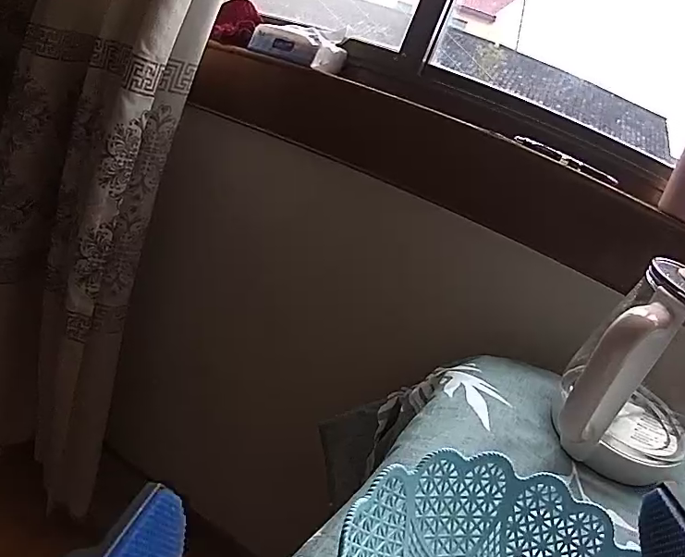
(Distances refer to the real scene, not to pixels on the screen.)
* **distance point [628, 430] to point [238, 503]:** 77.5 cm
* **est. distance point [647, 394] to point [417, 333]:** 37.1 cm
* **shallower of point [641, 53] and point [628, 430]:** point [628, 430]
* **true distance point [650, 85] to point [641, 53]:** 5.3 cm
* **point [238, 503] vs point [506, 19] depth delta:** 20.0 cm
